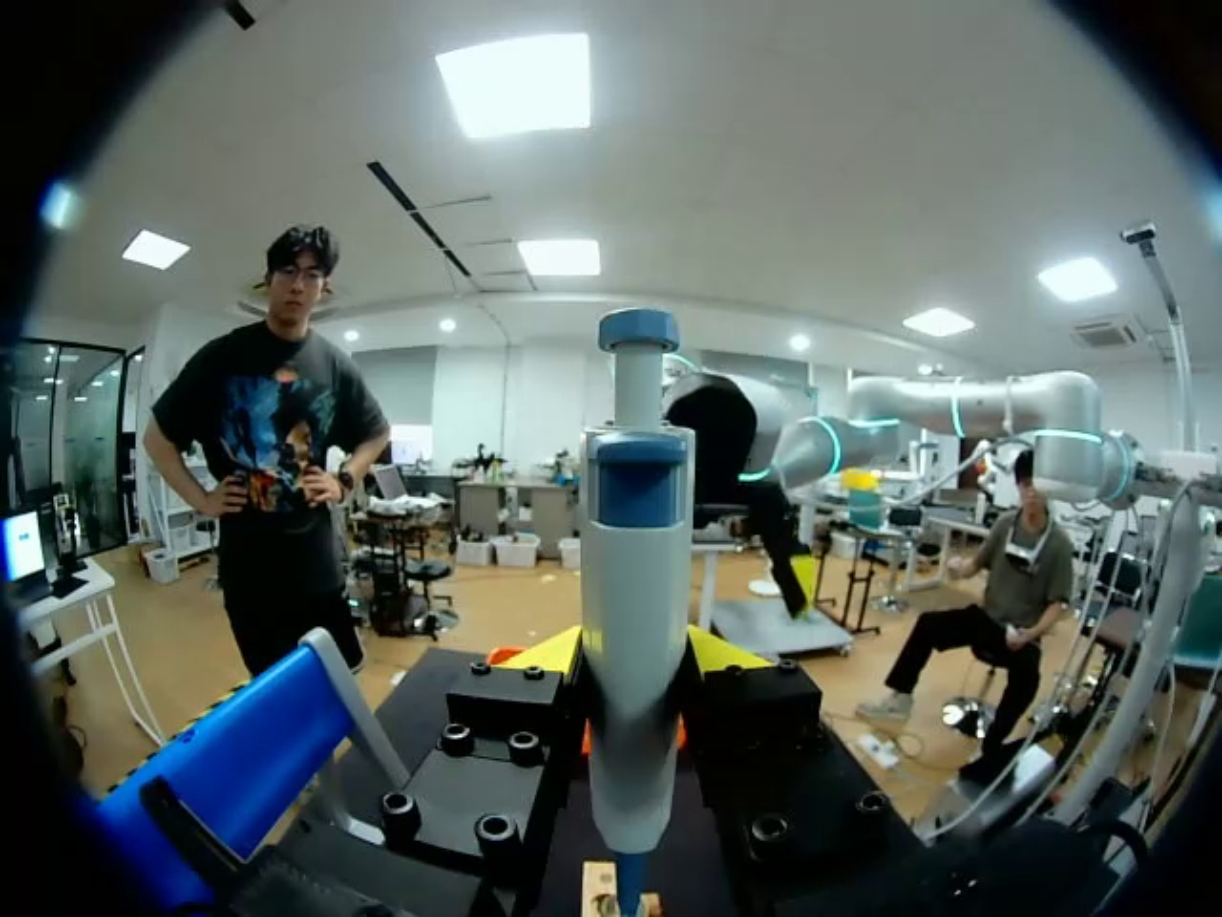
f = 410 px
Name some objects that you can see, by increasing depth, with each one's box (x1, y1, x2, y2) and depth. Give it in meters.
1. white power strip: [857, 732, 899, 770]; 1.102 m
2. black office chair: [405, 560, 453, 611]; 2.231 m
3. white desk: [909, 512, 989, 590]; 2.485 m
4. white storage bin: [454, 539, 493, 565]; 3.537 m
5. white storage bin: [491, 533, 540, 567]; 3.597 m
6. white storage bin: [558, 537, 580, 569]; 3.754 m

